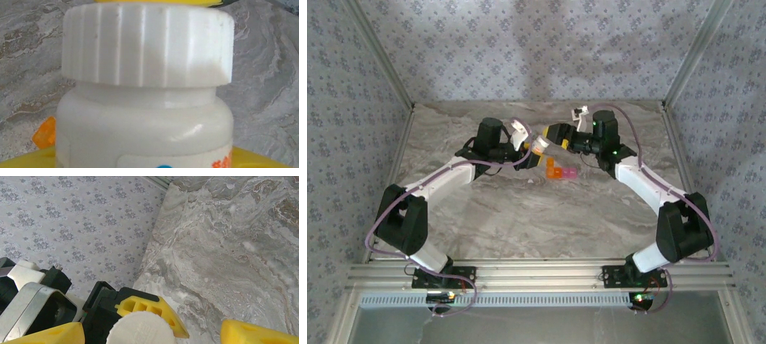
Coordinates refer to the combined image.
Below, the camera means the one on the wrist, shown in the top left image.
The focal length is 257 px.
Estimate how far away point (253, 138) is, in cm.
34.5
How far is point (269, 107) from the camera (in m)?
0.39
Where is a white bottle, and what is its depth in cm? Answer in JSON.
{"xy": [143, 150], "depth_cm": 5.2}
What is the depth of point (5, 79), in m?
0.31
